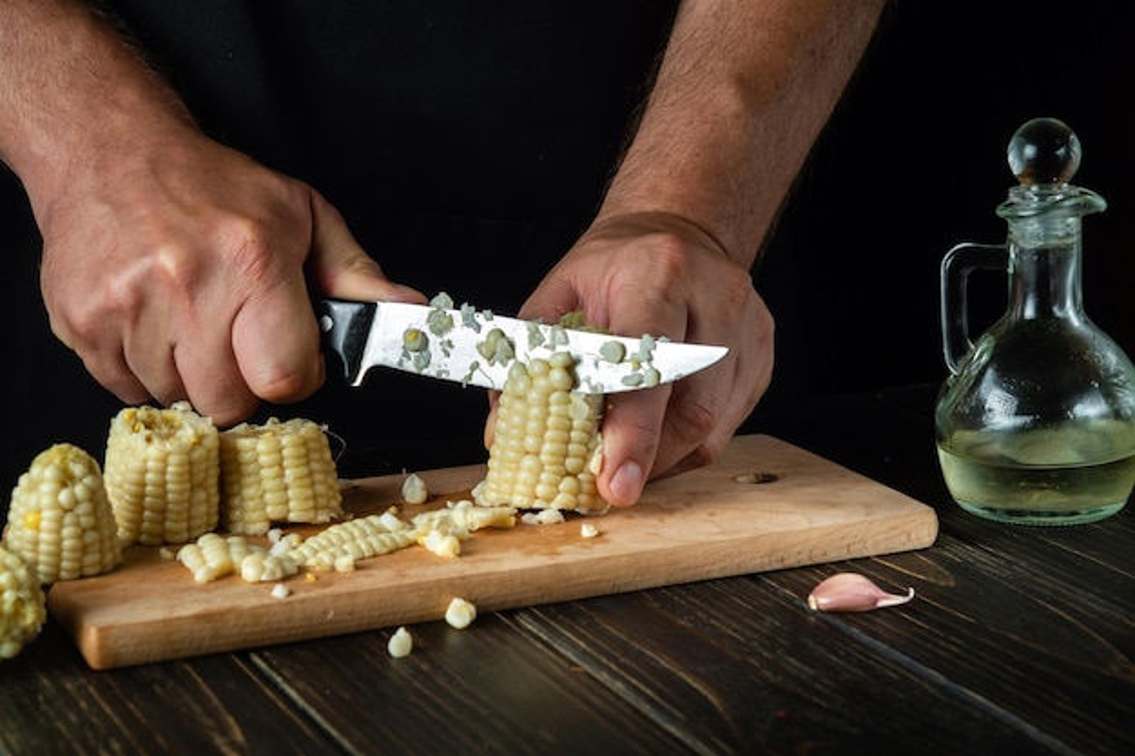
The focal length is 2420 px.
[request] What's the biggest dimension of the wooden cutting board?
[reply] Around 34.1 centimeters
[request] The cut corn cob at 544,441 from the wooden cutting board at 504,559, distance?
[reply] Around 6.8 centimeters
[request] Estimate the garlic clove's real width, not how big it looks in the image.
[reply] Around 1.4 centimeters
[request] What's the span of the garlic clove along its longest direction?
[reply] Around 3.9 centimeters
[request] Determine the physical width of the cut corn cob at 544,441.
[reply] Around 4.4 centimeters
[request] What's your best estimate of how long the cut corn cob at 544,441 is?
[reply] Around 6.3 centimeters
